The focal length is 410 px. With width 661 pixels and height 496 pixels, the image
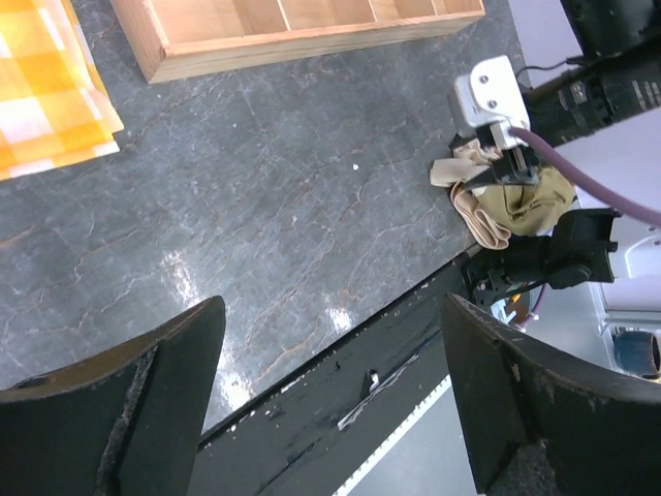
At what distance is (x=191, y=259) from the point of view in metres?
0.315

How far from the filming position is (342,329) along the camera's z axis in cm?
40.0

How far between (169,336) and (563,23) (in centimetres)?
79.8

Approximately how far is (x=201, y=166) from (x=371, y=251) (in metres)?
0.193

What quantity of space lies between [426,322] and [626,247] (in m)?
0.231

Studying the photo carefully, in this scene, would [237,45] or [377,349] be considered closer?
[237,45]

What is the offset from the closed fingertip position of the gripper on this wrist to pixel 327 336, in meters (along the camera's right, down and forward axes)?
(-0.006, 0.065, 0.240)

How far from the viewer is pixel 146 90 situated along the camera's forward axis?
0.304 metres

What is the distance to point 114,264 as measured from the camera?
0.925ft

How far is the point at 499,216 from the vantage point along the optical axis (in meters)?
0.516

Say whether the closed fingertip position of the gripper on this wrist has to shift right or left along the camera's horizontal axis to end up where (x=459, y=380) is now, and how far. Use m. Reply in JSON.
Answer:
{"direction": "right", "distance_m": 0.040}

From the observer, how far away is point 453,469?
480mm

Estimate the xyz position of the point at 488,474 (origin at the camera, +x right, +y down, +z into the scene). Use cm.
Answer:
(3.9, 5.7, 10.2)

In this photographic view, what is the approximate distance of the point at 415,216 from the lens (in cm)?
48.2

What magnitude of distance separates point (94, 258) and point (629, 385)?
299mm

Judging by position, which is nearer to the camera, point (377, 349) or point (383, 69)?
point (377, 349)

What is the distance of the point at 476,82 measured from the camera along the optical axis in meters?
0.292

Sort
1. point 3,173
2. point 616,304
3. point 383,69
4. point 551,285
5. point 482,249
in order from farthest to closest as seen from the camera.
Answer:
point 616,304, point 482,249, point 551,285, point 383,69, point 3,173

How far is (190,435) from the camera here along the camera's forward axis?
112 mm

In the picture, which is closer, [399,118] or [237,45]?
[237,45]

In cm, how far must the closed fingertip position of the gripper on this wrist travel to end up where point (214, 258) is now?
20.3

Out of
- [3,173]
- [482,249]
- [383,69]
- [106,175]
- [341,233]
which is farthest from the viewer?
[482,249]

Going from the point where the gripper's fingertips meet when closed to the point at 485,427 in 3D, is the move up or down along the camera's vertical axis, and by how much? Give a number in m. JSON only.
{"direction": "down", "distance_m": 0.027}

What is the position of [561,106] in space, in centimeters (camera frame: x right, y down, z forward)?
(18.4, -11.7, 32.8)

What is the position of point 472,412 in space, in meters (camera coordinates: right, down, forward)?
(0.038, 0.046, 0.113)

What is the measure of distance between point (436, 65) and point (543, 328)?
0.435 meters

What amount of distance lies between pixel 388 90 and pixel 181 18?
0.239 m
